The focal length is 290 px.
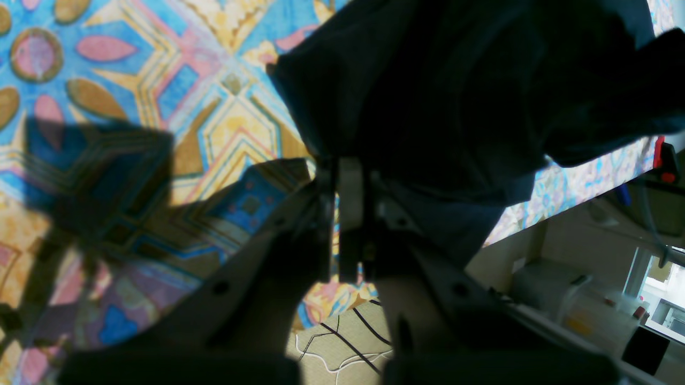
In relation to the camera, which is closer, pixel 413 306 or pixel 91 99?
pixel 413 306

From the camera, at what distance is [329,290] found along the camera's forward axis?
0.18m

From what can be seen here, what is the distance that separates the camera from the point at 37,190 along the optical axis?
9.9 centimetres

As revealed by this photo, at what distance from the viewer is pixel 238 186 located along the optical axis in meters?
0.13

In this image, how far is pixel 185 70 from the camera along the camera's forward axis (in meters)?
0.11

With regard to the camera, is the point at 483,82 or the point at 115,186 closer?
the point at 115,186

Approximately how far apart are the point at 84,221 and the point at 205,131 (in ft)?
0.18

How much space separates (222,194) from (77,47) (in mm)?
69

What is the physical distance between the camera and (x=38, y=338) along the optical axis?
111 millimetres

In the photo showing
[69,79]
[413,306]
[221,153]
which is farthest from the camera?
[221,153]

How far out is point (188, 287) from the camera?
134 mm

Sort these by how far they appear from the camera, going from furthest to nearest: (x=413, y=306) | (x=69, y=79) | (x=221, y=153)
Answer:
(x=221, y=153) > (x=69, y=79) > (x=413, y=306)

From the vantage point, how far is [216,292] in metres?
0.06

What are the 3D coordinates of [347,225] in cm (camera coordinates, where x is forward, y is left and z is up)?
(9.5, 0.0, -1.0)

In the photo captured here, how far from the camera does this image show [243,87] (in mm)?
123

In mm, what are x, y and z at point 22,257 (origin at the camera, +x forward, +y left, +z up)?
(102, 117, -22)

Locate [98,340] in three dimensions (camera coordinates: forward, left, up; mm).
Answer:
(121, 105, -62)

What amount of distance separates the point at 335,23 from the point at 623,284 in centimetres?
263.5

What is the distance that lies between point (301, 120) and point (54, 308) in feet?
0.40

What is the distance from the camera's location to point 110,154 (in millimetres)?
106

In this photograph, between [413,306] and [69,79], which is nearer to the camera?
[413,306]

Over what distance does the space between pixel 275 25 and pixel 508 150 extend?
140 mm
